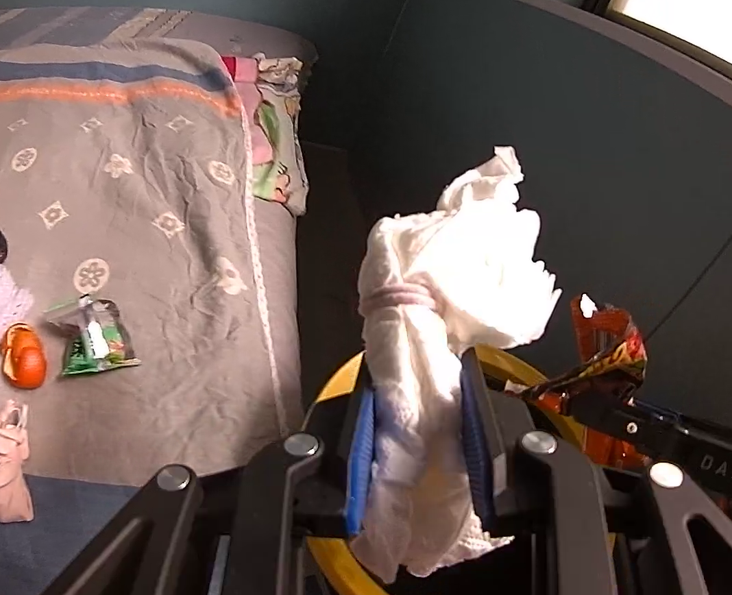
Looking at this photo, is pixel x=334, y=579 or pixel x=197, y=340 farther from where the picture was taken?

pixel x=197, y=340

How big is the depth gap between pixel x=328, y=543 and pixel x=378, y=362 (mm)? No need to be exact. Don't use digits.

one hundred fifteen millimetres

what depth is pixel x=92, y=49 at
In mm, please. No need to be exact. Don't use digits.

six hundred thirty-five millimetres

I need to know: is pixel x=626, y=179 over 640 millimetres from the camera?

no

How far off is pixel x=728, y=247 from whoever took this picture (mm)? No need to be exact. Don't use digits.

two hundred ninety-six millimetres

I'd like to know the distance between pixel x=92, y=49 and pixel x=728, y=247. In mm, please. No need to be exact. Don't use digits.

one thousand one hundred four millimetres

